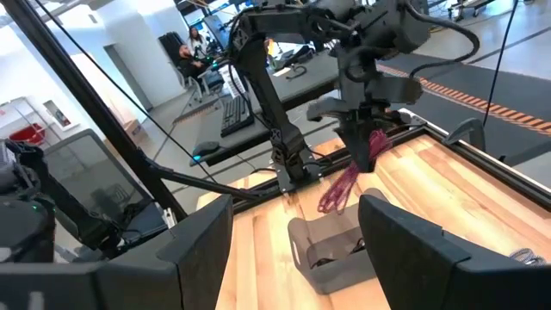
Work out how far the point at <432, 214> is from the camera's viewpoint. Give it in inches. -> 21.5 inches, roughly.
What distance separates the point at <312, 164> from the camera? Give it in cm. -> Roughly 79.6 centimetres.
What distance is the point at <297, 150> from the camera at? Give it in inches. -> Looks like 30.2 inches.
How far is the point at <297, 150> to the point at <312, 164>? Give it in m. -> Best guess: 0.066 metres.
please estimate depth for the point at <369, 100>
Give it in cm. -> Close to 39.6 centimetres.
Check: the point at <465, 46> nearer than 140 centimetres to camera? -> No
